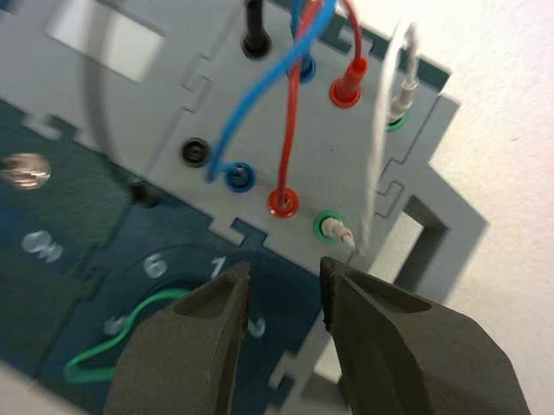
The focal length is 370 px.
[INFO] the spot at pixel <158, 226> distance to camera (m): 0.17
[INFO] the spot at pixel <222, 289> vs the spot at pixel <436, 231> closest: spot at pixel <222, 289>
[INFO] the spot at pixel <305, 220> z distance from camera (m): 0.17
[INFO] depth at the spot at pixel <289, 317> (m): 0.17
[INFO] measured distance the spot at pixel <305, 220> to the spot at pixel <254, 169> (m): 0.03
